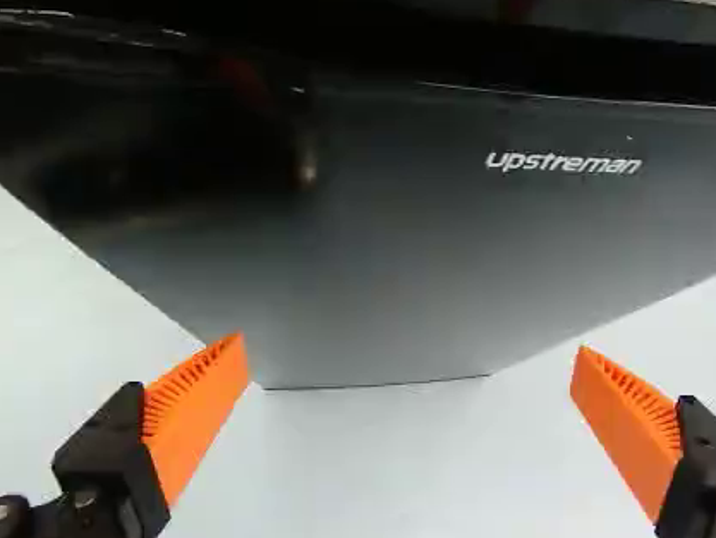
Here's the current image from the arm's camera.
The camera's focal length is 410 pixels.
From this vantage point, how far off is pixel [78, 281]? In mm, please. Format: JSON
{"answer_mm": 896}
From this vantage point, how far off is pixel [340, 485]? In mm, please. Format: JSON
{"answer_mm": 768}
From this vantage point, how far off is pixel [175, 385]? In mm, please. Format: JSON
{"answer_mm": 154}
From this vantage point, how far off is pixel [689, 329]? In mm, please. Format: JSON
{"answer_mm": 911}
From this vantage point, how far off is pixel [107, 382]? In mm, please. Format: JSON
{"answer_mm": 824}
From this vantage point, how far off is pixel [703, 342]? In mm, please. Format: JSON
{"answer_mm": 898}
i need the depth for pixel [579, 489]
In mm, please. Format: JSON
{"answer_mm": 774}
